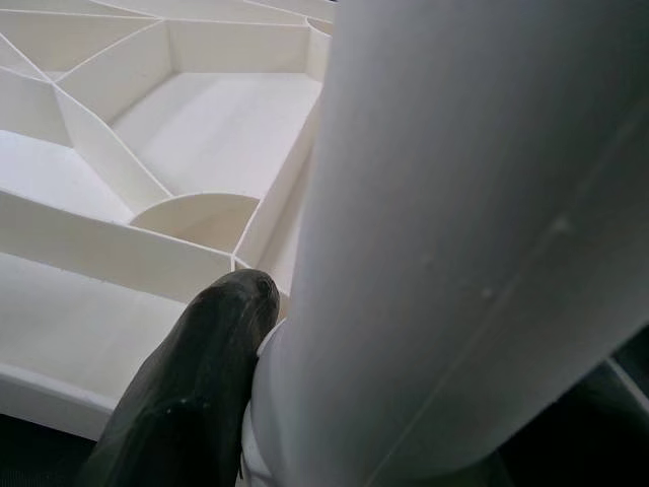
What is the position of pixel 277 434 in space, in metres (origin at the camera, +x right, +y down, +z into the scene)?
(-0.007, 0.030, 0.061)

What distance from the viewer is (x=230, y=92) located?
11.06 inches

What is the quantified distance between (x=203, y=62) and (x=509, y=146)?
0.297m

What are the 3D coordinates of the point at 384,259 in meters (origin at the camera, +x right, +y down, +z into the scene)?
(0.007, 0.003, 0.049)

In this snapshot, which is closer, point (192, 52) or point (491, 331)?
point (491, 331)

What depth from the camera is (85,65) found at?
221mm

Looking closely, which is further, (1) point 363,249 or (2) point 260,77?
(2) point 260,77

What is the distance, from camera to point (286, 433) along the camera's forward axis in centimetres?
6.0

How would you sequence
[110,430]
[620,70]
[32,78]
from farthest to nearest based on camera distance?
[32,78] → [110,430] → [620,70]

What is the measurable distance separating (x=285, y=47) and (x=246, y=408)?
0.296 meters

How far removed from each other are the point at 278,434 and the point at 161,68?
0.920 feet

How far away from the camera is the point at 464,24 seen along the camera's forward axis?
37mm

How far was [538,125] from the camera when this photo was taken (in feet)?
0.128

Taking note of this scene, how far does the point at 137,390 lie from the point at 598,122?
0.214 feet

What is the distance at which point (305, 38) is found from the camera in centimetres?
31.0

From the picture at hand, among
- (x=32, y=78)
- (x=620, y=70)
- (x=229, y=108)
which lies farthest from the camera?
(x=229, y=108)

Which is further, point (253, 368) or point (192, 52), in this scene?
point (192, 52)

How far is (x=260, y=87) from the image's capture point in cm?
29.1

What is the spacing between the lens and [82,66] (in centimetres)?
21.8

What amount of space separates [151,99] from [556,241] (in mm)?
269

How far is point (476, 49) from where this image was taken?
0.037 m

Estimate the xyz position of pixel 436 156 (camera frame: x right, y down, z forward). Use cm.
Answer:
(1.2, -0.8, 4.2)
